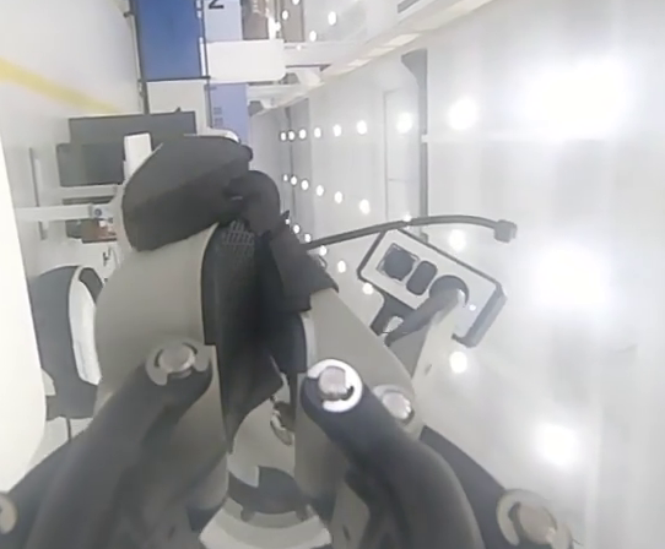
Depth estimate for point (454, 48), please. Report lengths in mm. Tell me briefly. Seen from the camera, point (454, 48) lies at a depth of 6325 millimetres.
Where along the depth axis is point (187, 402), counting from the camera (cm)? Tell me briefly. Relative to the camera, point (187, 402) sits at a depth of 8.8 centimetres.
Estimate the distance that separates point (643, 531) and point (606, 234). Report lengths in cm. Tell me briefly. As the crow flies, point (643, 531) to point (606, 234) is 231.7 centimetres.
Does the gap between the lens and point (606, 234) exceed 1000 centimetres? No
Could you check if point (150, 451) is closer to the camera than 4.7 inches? Yes
